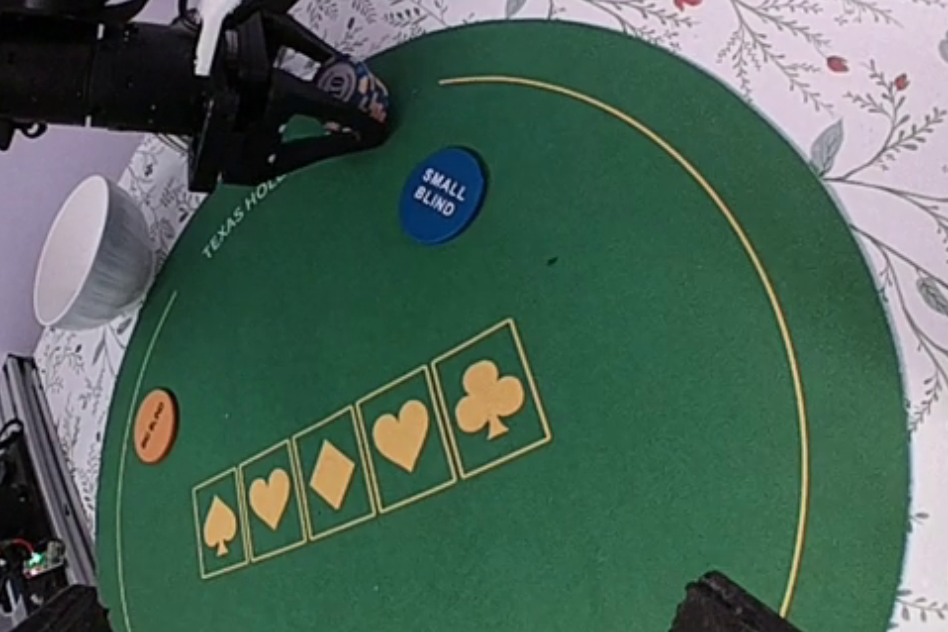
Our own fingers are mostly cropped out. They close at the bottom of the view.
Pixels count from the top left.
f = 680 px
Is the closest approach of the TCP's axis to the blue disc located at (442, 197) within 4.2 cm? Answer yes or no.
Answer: Yes.
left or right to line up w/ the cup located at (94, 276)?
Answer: Left.
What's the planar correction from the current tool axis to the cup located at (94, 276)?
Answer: Left by 0.196 m and down by 0.091 m.
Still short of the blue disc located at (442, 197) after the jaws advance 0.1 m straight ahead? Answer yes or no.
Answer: Yes.
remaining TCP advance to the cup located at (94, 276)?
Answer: 0.327 m.
